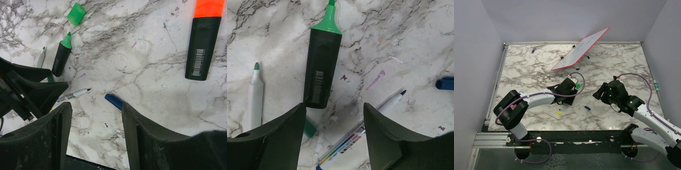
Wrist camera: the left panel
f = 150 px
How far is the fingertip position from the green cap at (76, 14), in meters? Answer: 0.191 m
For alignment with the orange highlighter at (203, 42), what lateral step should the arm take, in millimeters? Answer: 123 mm to the right
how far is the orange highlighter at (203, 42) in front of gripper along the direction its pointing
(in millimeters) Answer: 70 mm
